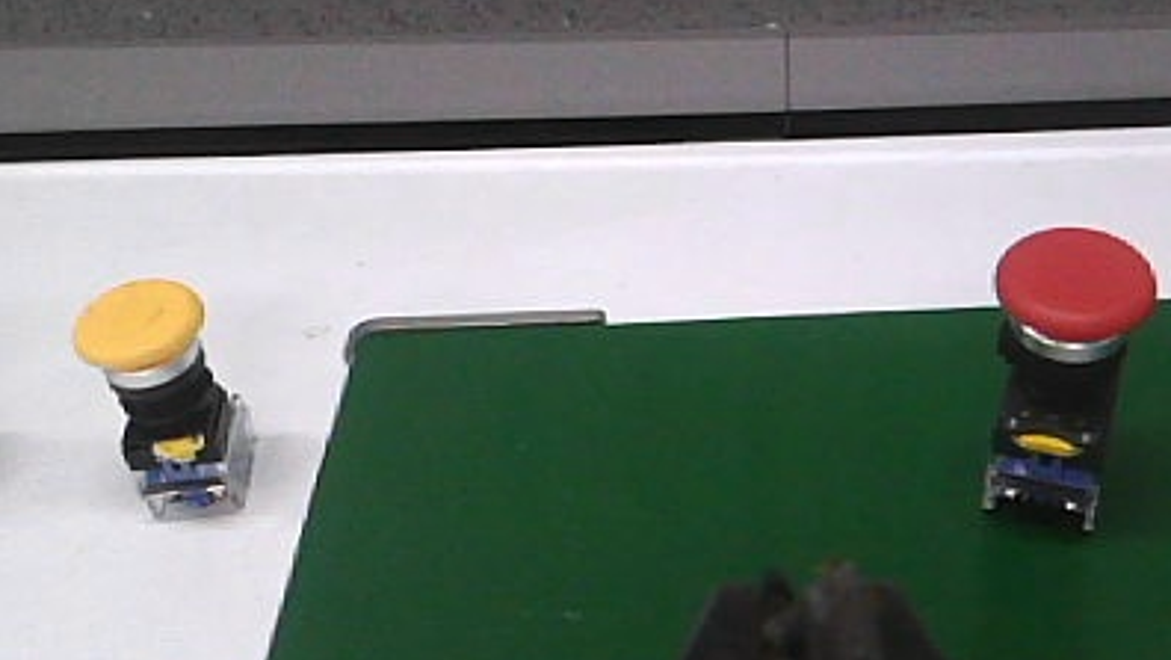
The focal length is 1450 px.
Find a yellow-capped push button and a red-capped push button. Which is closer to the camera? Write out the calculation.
Yellow-capped push button: pixel (143, 324), depth ≈ 44.5 cm
Red-capped push button: pixel (1077, 285), depth ≈ 34.7 cm
Compare the depths: 34.7 < 44.5
Closer to the camera: red-capped push button
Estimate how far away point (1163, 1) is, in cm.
59.0
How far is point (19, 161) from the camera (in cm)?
63.3
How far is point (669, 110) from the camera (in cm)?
63.3
